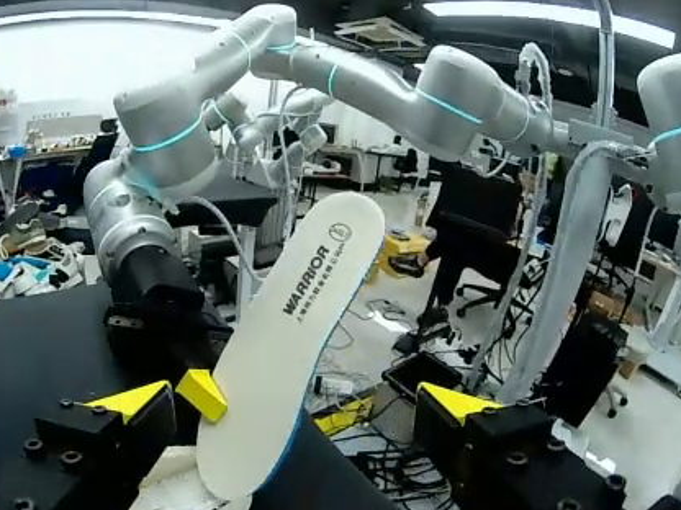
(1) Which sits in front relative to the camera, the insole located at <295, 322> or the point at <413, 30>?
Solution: the insole located at <295, 322>
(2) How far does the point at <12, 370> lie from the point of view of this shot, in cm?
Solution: 30.1 cm
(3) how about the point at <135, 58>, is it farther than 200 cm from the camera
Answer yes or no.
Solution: yes
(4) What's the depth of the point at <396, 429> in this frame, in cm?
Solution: 106.7 cm
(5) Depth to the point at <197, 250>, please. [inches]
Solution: 82.3 in
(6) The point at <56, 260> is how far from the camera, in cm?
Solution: 94.0 cm
